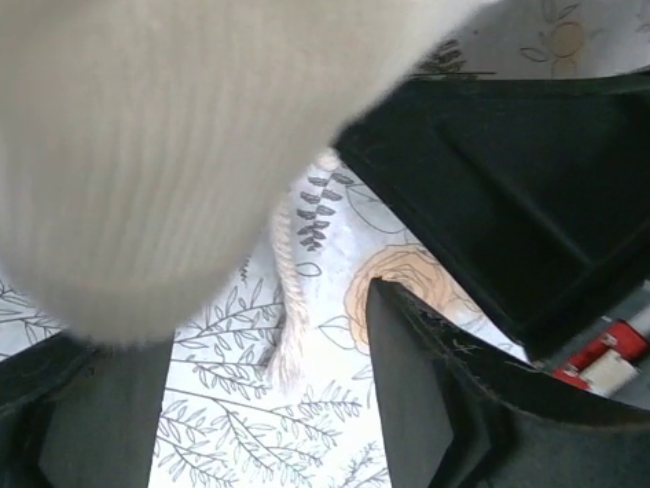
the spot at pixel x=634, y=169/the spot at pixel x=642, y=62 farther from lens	The spot at pixel x=642, y=62.
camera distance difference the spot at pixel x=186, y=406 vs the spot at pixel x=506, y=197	4 centimeters.
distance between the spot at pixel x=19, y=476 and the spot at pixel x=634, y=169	14 centimeters.
